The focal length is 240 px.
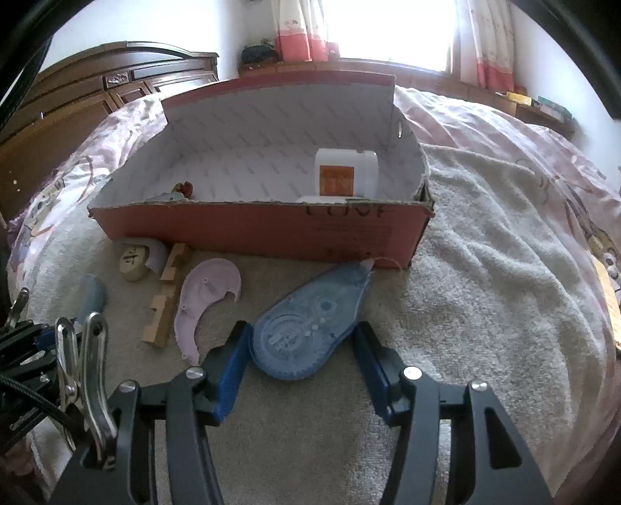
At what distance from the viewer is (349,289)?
0.121m

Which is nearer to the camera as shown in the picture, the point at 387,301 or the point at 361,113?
the point at 387,301

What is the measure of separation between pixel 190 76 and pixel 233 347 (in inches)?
72.58

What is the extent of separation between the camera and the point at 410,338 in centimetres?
11.5

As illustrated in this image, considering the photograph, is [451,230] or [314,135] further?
[314,135]

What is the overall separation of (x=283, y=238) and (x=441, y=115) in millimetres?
396

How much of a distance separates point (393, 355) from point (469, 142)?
33.4 centimetres

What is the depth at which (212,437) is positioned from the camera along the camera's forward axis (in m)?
0.092

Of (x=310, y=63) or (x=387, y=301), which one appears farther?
(x=310, y=63)

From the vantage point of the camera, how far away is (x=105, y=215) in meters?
0.151

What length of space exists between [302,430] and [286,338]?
1.86 inches

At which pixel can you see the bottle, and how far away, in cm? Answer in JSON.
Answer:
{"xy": [346, 173], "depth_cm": 14.8}

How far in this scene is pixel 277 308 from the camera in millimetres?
116

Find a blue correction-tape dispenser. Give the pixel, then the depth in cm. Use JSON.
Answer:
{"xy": [311, 326], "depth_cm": 10.8}

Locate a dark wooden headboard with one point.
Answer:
(78, 101)

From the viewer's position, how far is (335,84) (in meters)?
0.180

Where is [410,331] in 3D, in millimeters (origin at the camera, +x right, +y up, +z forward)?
(60, -36, 117)

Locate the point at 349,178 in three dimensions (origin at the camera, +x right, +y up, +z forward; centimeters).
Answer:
(3.3, 5.8, 14.8)

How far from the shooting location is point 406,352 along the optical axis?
111 millimetres

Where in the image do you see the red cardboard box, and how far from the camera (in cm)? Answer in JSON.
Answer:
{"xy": [272, 229], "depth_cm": 13.0}

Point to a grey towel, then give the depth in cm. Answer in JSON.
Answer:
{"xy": [485, 272], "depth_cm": 13.1}

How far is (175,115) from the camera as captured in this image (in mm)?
226
